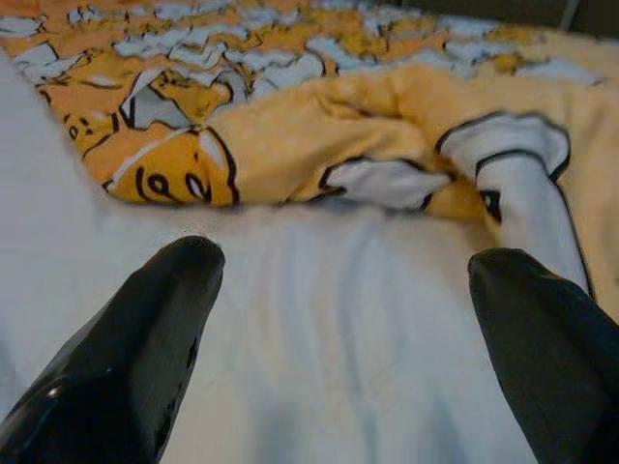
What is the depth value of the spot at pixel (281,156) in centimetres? 31.1
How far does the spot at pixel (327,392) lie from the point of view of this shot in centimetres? 20.8
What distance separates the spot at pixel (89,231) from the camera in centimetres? 29.8
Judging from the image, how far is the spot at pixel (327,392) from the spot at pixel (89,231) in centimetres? 21.7
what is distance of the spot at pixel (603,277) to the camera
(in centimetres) 24.5
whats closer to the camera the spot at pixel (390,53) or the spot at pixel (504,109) spot at pixel (504,109)
